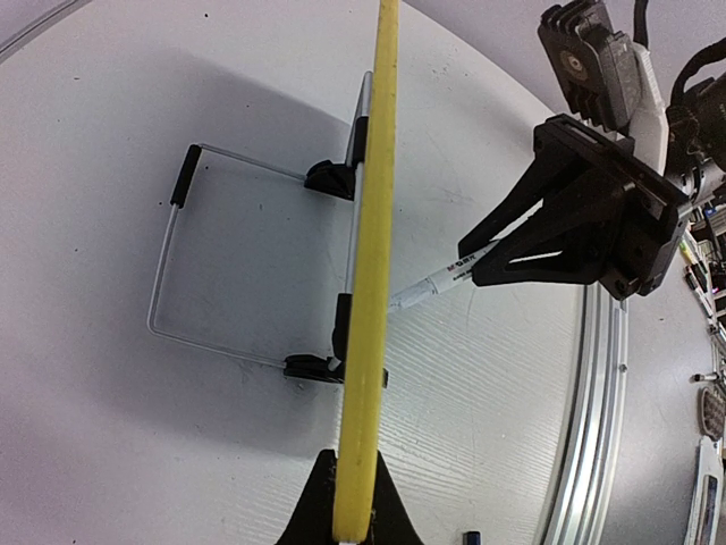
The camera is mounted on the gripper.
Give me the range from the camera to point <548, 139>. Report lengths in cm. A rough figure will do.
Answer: 19
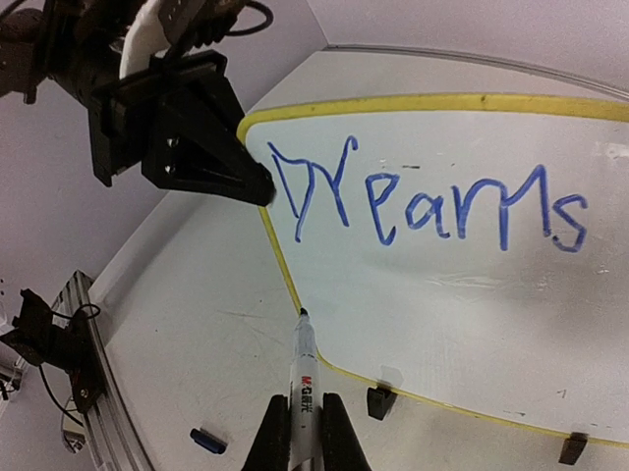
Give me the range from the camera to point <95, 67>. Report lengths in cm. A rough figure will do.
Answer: 17
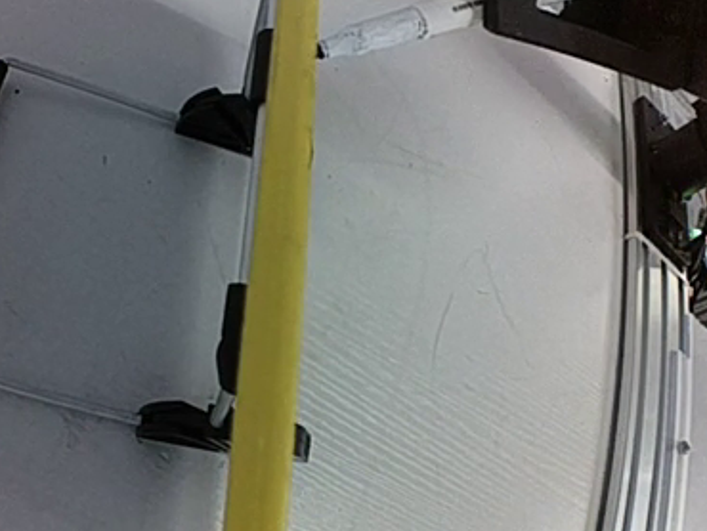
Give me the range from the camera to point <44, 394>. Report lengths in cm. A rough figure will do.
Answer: 24
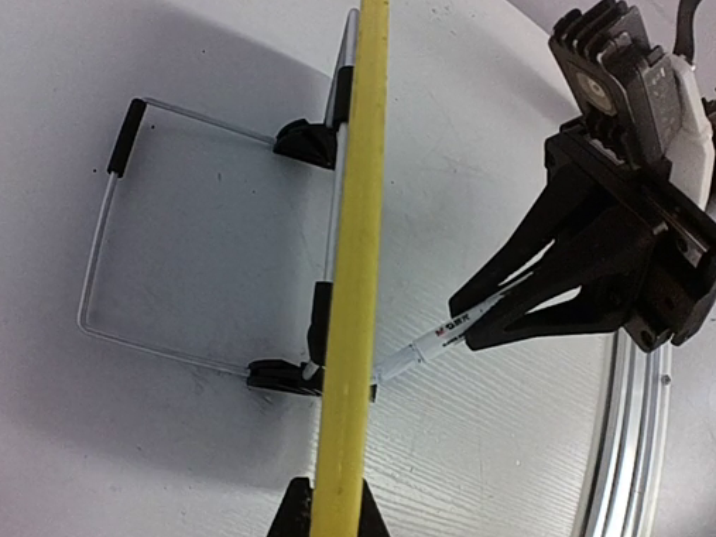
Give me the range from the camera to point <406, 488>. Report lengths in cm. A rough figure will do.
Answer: 28
